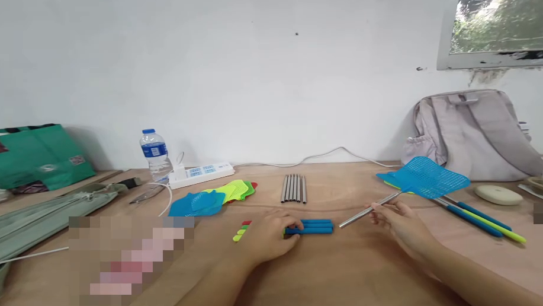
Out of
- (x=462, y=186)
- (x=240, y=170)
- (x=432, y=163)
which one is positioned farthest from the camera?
(x=240, y=170)

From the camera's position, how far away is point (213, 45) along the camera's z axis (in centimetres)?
58.0

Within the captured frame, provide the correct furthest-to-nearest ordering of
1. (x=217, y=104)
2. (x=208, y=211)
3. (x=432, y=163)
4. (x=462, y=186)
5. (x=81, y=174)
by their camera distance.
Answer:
(x=81, y=174) → (x=217, y=104) → (x=208, y=211) → (x=432, y=163) → (x=462, y=186)

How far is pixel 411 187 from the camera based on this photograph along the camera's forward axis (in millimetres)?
359

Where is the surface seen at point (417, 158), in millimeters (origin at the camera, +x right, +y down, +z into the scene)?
(325, 17, 392)

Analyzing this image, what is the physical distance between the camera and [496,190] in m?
0.42

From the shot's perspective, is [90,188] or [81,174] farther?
[81,174]

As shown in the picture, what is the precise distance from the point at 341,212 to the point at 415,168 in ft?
0.68

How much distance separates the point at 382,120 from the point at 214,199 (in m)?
0.64

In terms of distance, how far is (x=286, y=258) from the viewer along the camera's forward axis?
35.1cm

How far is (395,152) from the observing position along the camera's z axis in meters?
0.67

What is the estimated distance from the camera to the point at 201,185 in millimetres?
657

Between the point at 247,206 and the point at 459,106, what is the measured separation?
773 millimetres

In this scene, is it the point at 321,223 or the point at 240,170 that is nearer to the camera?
the point at 321,223

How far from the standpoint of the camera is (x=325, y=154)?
719 mm

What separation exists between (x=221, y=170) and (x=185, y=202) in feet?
0.58

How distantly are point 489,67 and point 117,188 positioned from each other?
1382 mm

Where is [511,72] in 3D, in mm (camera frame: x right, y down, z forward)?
(838, -365, 517)

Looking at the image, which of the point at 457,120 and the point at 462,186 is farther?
the point at 457,120

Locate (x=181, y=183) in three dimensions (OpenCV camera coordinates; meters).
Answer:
(-0.278, 0.119, 0.659)

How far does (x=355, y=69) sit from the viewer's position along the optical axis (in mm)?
556

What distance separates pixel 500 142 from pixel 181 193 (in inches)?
37.88

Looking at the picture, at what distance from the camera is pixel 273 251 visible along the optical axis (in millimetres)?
327
